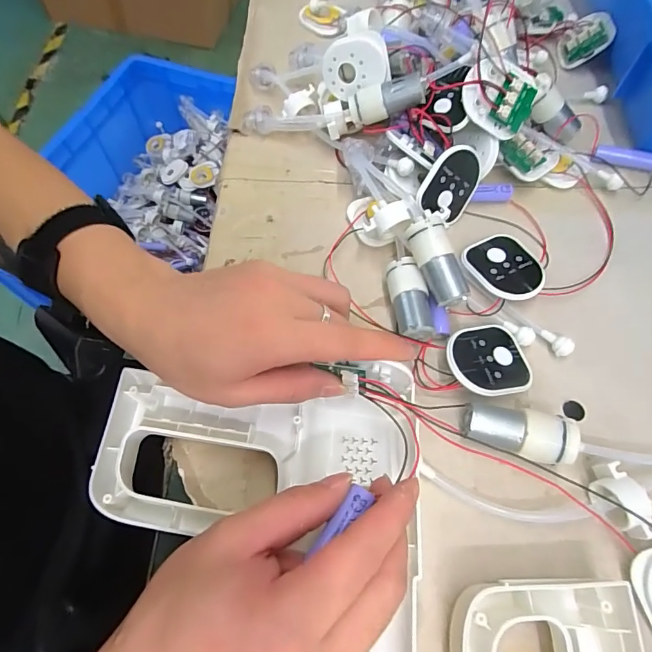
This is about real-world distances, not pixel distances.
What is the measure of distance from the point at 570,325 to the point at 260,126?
1.017 feet

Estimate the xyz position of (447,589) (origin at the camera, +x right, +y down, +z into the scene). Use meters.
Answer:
(0.067, 0.144, 0.236)

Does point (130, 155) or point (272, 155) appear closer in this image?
point (272, 155)

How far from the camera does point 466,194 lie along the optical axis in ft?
1.126

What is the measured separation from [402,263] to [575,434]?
15.0 centimetres

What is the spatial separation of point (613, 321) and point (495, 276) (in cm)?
9.3

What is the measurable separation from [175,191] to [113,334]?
0.701 m

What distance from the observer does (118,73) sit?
2.880 feet

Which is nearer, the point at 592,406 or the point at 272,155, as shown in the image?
the point at 592,406

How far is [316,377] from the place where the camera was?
240 millimetres

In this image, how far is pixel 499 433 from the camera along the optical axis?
0.832 ft

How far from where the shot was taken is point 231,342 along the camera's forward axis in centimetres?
20.9

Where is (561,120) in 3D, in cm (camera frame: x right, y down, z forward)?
(20.0, -17.5, 36.8)

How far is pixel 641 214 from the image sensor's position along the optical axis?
359mm

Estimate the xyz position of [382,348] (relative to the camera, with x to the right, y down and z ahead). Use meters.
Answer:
(0.030, 0.012, 0.230)

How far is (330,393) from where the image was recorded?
0.248 m

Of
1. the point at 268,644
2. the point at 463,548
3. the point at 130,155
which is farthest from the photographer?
the point at 130,155

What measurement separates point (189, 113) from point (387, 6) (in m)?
0.665

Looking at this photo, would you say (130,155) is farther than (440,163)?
Yes

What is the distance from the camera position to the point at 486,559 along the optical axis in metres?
0.243

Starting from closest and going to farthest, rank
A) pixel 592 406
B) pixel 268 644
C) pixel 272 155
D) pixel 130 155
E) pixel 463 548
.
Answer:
pixel 268 644, pixel 463 548, pixel 592 406, pixel 272 155, pixel 130 155

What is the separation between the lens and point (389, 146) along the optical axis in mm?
371

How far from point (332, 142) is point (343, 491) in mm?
298
